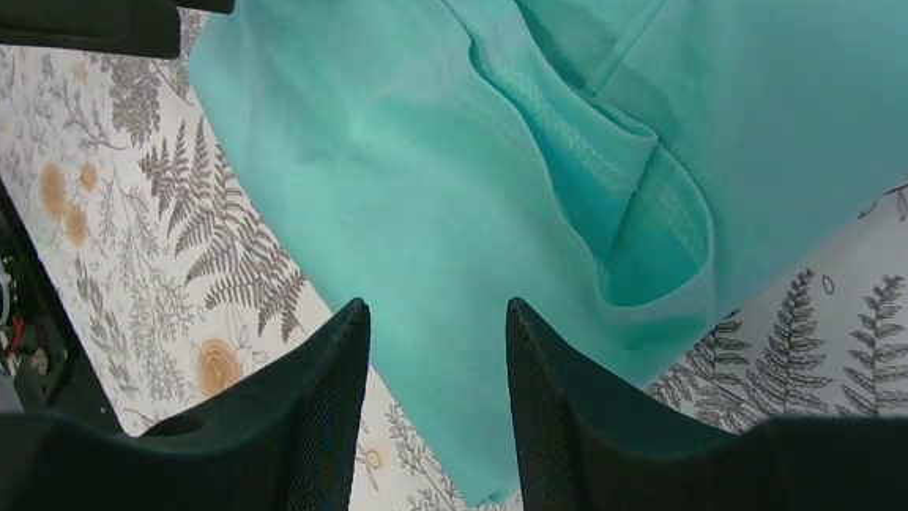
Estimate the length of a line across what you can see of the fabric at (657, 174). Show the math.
Real span ≈ 22.9 cm
Endpoints: (238, 174), (900, 174)
Span in the image = 900 − 238 = 662 px
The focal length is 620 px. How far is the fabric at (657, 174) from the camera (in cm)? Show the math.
Depth = focal length × real span / span in the image = 620 × 22.9 / 662 = 21.4 cm
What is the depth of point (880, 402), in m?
0.162
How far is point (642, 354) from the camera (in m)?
0.176
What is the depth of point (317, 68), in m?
0.246
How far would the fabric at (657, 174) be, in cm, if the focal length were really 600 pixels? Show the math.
Depth = focal length × real span / span in the image = 600 × 22.9 / 662 = 20.8 cm
